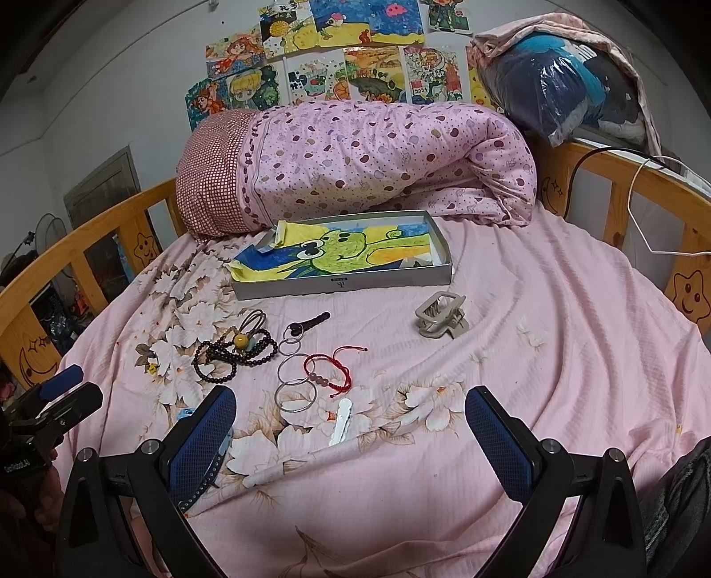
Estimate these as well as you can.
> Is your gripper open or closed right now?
It's open.
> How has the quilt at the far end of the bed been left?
Rolled or folded up.
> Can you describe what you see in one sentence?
I see a bed with a pink floral sheet, holding bracelets, metal rings, a claw clip and a shallow box with a colourful picture in it, with a rolled-up quilt behind and children's-style pictures on the wall.
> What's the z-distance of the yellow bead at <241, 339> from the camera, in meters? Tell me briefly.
The camera is 0.315 m from the yellow bead at <241, 339>.
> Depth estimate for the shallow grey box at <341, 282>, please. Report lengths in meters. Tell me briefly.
The shallow grey box at <341, 282> sits about 0.389 m away.
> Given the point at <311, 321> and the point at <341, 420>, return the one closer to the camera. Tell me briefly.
The point at <341, 420> is nearer.
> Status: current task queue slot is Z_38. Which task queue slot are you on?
Slot Z_38.
